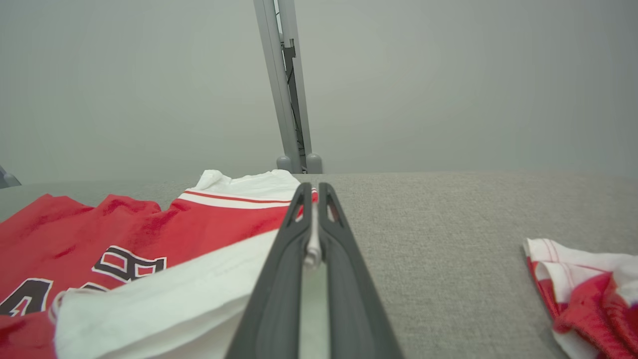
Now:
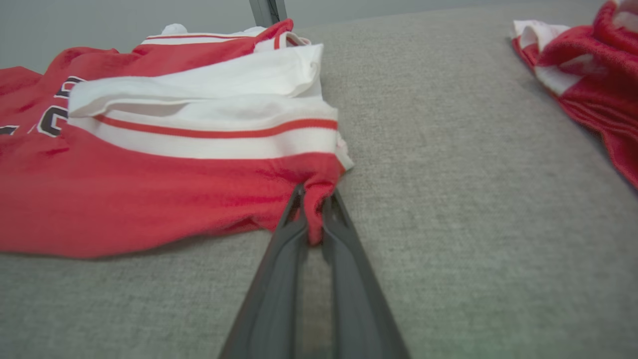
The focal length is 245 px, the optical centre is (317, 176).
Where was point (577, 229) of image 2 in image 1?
out of view
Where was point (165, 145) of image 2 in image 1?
out of view
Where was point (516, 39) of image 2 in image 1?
[531, 262]
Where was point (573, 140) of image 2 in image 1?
out of view
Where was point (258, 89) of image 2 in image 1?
hidden
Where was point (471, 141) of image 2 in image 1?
out of view
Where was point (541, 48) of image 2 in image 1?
[557, 296]
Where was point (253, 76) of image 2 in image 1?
hidden
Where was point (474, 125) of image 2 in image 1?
out of view
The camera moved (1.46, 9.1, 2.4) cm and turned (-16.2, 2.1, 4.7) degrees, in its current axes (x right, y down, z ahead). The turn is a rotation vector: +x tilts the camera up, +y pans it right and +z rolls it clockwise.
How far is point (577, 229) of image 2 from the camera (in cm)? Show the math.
In image 1: out of view, so can't triangulate
Depth by eye ≈ 7.9 cm
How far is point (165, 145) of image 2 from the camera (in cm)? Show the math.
In image 1: out of view, so can't triangulate
Depth by eye ≈ 11.0 cm
